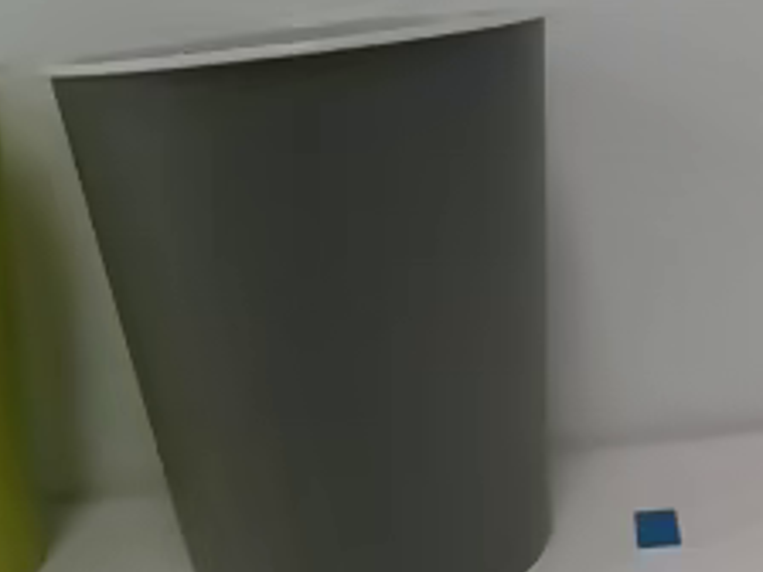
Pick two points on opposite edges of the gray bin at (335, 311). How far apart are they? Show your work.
True size ~ 16.5 cm
Opposite edges: (132, 346), (546, 311)
Apparent size = sqrt((546 - 132)**2 + (346 - 311)**2) = 415 px
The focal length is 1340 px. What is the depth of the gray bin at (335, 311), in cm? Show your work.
Distance = focal length * true size / apparent size = 1340 * 16.5 / 415 = 53.3 cm
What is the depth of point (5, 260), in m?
0.583
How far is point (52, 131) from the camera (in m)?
0.646
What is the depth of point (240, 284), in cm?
48.1
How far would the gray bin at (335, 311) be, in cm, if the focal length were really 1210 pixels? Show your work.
Distance = focal length * true size / apparent size = 1210 * 16.5 / 415 = 48.1 cm
